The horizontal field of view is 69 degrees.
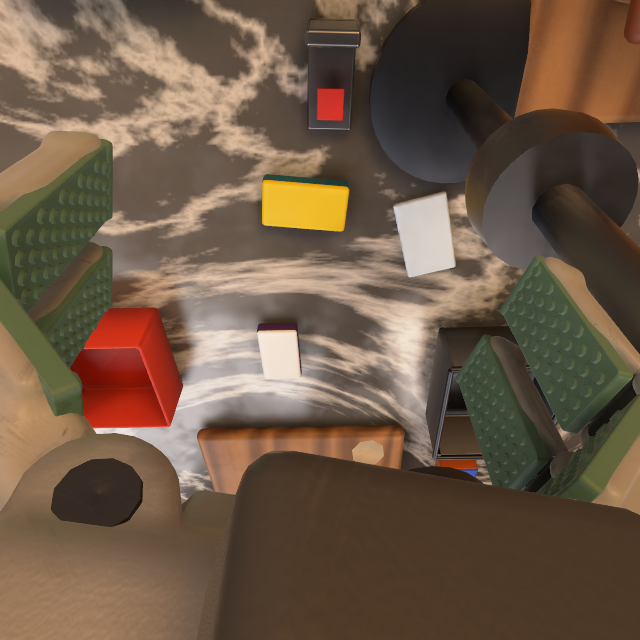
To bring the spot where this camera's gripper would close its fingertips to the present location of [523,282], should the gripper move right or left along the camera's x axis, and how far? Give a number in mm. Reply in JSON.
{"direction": "right", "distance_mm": 59}

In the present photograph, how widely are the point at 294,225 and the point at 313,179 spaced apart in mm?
35

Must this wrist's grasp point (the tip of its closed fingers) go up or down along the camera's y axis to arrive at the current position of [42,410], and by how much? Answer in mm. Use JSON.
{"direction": "down", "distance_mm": 23}

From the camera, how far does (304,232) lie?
0.35 m

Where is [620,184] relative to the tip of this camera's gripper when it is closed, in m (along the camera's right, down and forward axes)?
(0.104, -0.034, 0.024)

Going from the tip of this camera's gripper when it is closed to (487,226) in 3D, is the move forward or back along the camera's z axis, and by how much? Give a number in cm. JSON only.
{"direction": "forward", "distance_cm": 3.4}

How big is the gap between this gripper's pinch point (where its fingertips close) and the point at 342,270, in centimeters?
24.1

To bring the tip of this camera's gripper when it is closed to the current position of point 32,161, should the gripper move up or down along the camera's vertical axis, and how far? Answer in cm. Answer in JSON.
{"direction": "up", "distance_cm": 2.0}

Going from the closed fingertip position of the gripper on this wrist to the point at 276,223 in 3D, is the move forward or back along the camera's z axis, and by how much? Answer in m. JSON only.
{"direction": "forward", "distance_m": 0.199}

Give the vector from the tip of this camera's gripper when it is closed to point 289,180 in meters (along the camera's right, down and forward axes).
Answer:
(-0.019, -0.083, 0.182)

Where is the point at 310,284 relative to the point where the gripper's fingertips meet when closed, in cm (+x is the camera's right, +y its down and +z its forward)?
(-0.6, -1.7, 24.8)

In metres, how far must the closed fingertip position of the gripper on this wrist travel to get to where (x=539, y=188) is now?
0.09

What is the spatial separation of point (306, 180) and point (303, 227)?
0.110ft

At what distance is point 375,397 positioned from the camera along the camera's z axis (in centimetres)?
46.9

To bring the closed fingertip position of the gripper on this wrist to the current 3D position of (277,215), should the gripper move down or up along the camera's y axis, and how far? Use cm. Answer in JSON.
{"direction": "up", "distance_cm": 6.2}

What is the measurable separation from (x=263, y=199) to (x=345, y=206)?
0.06 metres

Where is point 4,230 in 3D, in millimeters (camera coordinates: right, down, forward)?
(-51, -15, 76)

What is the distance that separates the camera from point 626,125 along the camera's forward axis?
0.30 metres

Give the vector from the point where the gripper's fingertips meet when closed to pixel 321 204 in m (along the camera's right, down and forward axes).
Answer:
(0.003, -0.068, 0.189)

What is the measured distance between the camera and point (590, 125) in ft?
0.50
